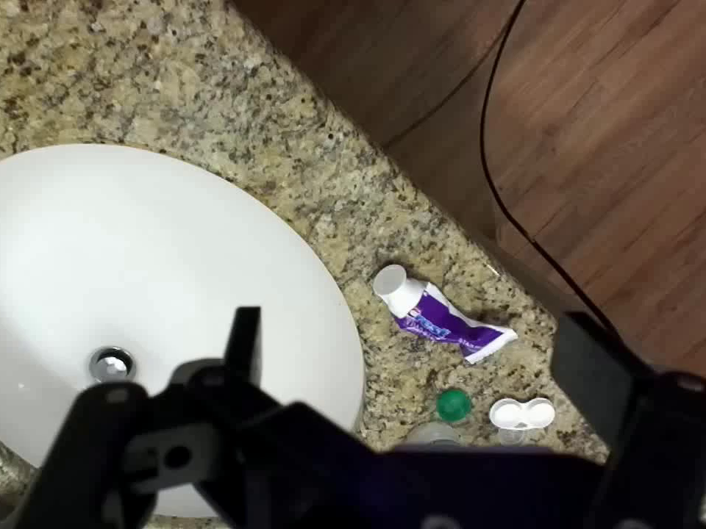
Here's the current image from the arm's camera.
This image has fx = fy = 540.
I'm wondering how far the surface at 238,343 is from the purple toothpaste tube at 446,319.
Just about 37.8 cm.
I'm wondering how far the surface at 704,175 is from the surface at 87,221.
Just about 157.4 cm.
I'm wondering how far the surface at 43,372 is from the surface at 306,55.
Just about 93.0 cm.
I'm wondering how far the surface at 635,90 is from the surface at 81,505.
Just about 158.5 cm.
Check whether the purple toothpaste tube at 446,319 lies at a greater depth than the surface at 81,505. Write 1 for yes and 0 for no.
1
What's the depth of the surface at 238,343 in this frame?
Looks like 13.1 cm.
